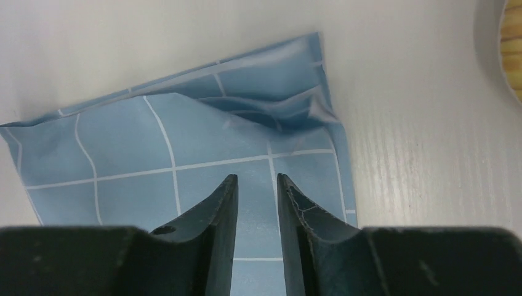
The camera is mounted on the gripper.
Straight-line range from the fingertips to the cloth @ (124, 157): 14 centimetres.
